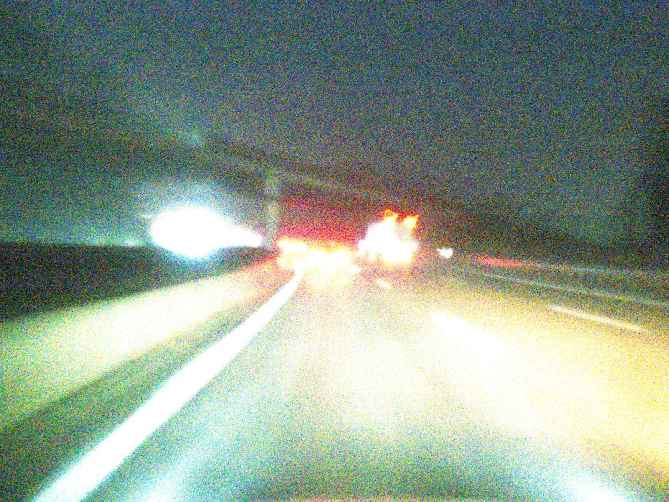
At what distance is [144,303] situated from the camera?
34.1 feet

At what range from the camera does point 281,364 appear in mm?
9024

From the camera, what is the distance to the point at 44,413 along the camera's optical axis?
21.1 ft

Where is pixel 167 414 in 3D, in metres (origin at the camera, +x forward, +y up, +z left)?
(6.42, -1.47, 1.57)

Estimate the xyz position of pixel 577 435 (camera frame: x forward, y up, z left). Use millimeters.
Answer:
(5776, -1520, -2097)

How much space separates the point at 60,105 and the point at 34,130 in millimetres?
2148

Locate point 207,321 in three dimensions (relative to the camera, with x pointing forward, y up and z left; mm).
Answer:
(14330, -1414, 2678)

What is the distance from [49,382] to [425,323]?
879 centimetres

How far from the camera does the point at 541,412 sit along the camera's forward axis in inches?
256

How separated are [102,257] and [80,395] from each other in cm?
620

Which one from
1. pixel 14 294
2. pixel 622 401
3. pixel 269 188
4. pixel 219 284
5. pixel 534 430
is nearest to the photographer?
pixel 534 430

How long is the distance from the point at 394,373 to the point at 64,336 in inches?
152

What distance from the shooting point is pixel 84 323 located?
792cm

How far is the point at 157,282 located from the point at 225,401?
5.73 m

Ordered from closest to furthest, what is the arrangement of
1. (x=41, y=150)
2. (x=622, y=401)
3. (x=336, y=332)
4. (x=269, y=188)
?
1. (x=622, y=401)
2. (x=336, y=332)
3. (x=41, y=150)
4. (x=269, y=188)

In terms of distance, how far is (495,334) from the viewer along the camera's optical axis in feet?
41.7

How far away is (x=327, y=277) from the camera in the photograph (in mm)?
35292

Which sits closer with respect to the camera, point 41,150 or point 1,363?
point 1,363

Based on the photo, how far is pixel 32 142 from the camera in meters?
36.1

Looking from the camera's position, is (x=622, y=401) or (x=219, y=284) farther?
(x=219, y=284)

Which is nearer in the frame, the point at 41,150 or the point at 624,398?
the point at 624,398

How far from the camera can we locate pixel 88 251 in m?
11.9

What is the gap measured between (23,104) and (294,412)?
32.1 meters
